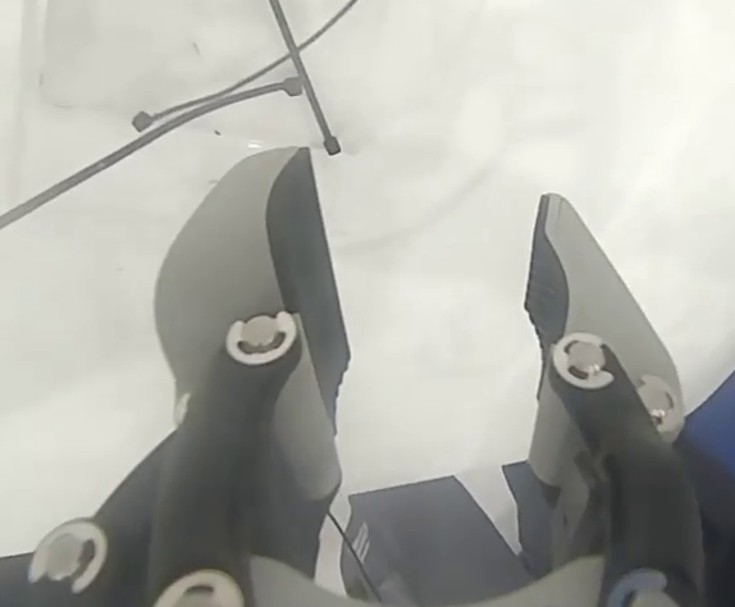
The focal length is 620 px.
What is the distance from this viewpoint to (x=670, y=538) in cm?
6.6

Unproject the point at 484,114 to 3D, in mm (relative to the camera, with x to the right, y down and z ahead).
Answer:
(42, -68, 213)

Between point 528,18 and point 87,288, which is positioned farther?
point 87,288

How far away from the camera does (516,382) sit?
1.206 feet

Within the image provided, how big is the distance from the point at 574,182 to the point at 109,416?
0.22m

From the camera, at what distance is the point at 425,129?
21.1 cm

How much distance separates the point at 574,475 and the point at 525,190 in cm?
19.0

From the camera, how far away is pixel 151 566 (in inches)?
2.81

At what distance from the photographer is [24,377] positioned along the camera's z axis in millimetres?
239

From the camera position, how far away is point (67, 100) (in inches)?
6.63

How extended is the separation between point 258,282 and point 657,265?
11.56 inches

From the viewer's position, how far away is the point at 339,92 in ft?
0.62

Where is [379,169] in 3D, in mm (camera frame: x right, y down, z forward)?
(4, -48, 218)

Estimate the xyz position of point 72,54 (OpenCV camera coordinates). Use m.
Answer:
(-0.077, -0.065, 0.160)

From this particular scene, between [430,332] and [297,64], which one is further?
[430,332]

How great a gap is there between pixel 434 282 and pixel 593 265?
0.547ft

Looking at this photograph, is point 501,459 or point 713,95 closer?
point 713,95

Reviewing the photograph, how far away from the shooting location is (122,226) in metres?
0.20

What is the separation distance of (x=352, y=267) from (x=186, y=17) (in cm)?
11.7

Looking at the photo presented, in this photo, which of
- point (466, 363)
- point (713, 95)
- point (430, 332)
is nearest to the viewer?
point (713, 95)

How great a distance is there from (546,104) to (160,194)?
13.9cm

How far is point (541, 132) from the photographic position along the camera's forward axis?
22.9cm

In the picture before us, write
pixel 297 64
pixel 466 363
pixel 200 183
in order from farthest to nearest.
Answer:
pixel 466 363, pixel 200 183, pixel 297 64
